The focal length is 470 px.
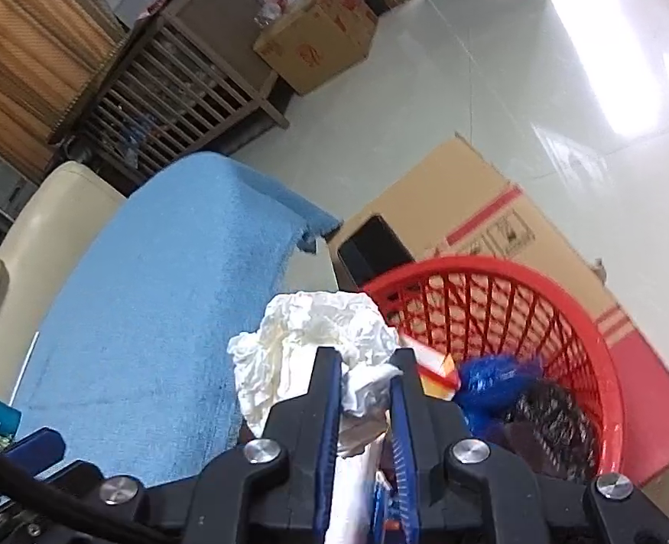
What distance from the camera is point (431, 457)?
0.262ft

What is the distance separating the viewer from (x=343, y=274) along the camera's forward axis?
59.2cm

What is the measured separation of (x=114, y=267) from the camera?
698mm

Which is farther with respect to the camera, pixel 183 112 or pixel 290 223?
pixel 183 112

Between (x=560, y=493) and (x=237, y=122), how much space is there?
8.202 feet

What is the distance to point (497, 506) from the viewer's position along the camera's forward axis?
6.4cm

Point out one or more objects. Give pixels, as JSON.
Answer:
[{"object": "crumpled white tissue wad", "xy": [313, 348]}]

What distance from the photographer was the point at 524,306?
27.4cm

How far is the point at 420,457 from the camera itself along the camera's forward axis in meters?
0.080

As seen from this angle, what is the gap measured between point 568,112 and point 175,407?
1132 millimetres

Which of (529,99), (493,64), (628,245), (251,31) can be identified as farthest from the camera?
(251,31)

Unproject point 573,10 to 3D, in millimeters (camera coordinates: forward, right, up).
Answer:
(1230, 787, 854)

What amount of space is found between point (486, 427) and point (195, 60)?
2.168 meters

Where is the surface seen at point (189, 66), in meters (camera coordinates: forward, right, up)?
(2.041, -0.710, 0.973)

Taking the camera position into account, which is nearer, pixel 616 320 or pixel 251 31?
pixel 616 320

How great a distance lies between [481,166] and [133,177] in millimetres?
2811

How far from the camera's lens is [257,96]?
2.139m

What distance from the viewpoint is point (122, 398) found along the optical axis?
0.425 metres
